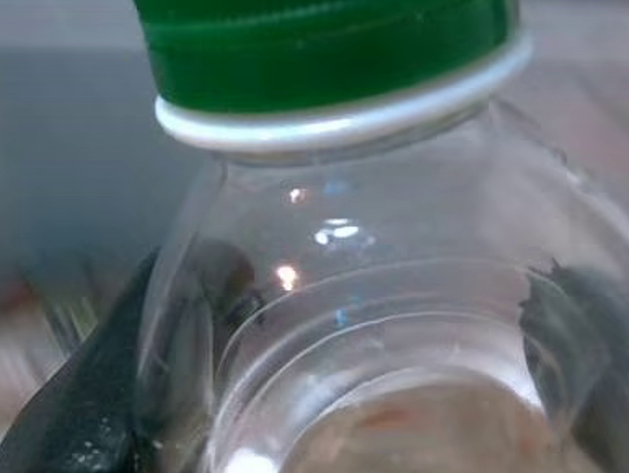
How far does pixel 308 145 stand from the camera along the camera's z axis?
5.9cm

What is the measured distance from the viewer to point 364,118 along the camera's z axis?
0.06 meters

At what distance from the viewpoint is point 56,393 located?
6.7 cm

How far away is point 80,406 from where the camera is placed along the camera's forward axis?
6.5 centimetres

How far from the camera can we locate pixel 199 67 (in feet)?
0.19

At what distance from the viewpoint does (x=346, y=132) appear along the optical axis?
0.192 feet

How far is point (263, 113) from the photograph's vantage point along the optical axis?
5.8cm

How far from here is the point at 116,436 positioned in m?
0.06

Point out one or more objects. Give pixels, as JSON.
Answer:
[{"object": "bottle", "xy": [414, 416]}]
